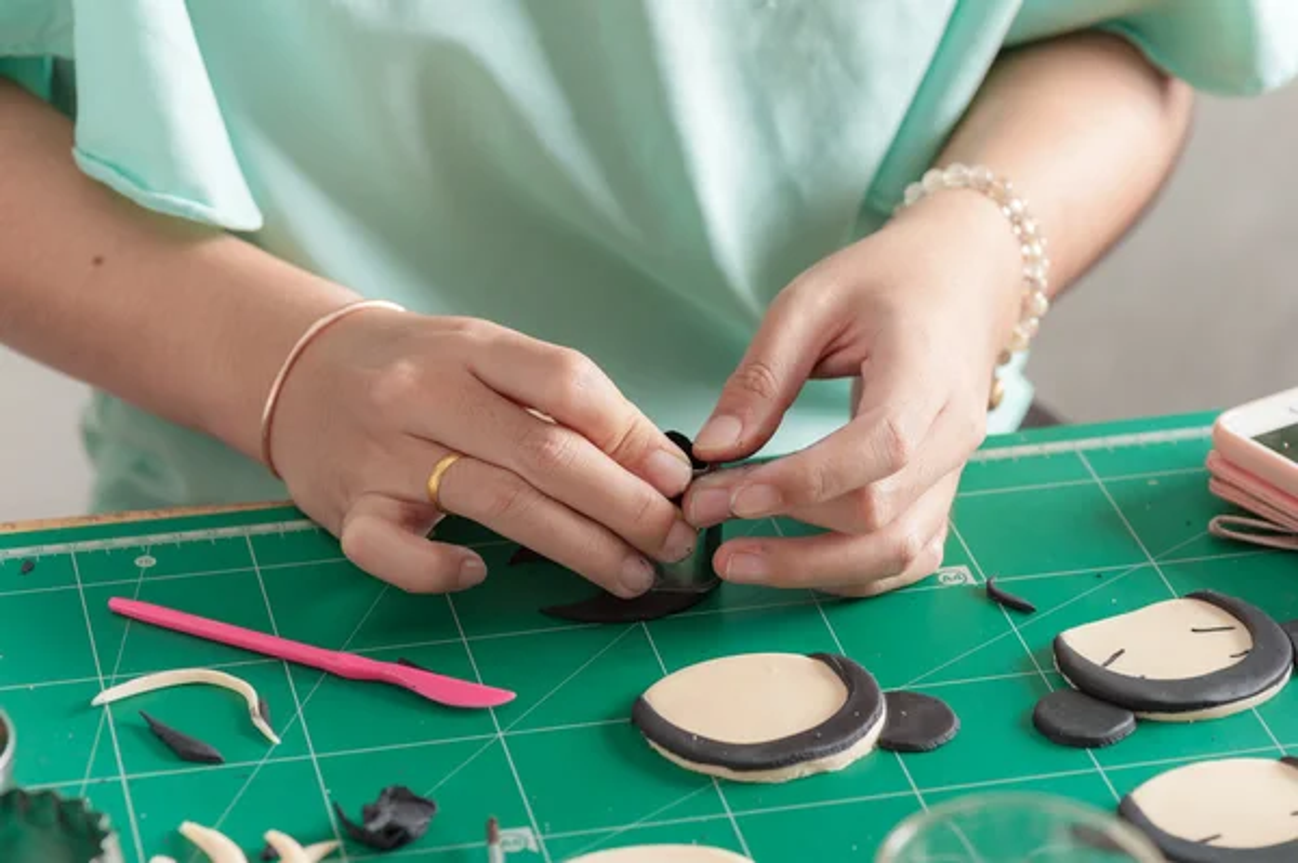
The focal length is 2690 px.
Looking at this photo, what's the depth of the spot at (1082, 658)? 732 mm
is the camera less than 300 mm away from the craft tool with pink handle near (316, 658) no
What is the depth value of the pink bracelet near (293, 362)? 770 mm
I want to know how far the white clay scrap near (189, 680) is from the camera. 719 mm
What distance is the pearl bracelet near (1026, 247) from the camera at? 824 mm
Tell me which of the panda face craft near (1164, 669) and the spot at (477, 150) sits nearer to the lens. the panda face craft near (1164, 669)
